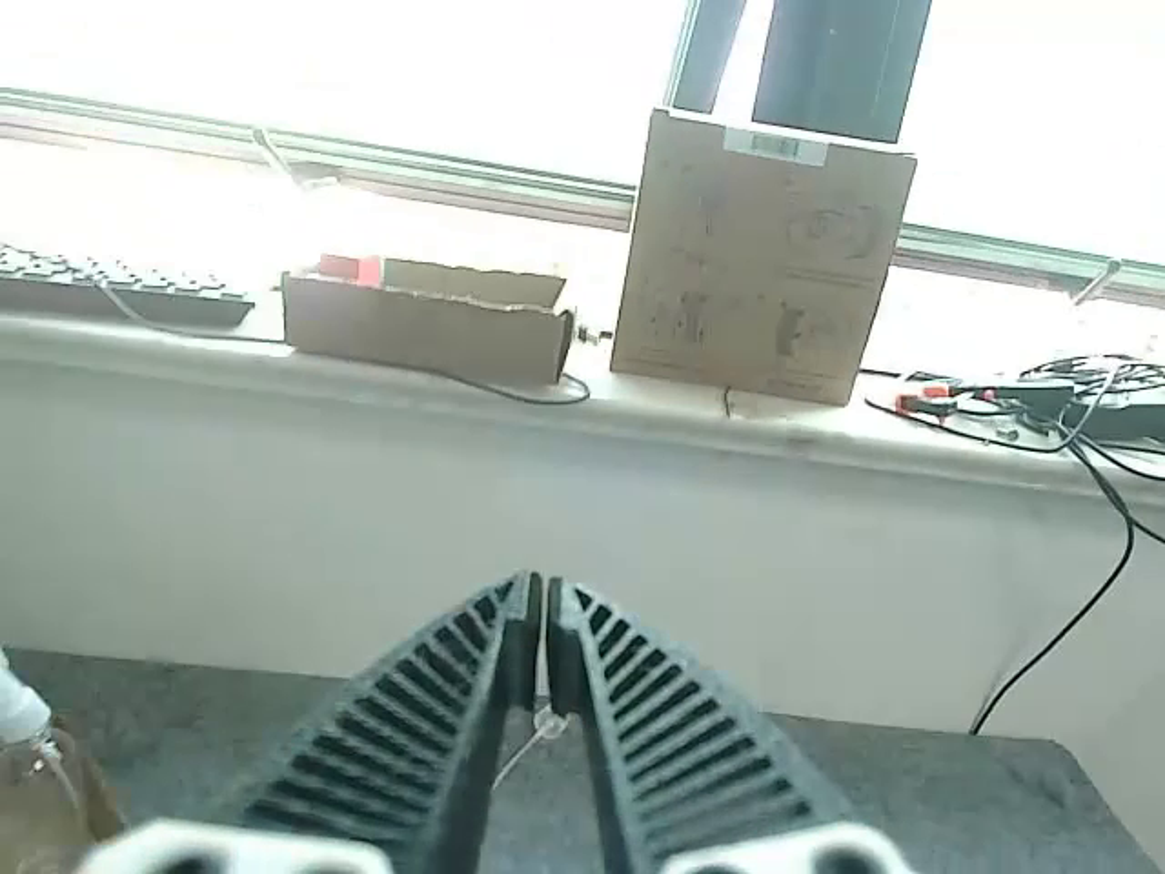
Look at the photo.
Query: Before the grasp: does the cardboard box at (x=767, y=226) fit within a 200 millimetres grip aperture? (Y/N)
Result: Y
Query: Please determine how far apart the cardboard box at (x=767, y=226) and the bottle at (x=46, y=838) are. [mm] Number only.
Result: 565
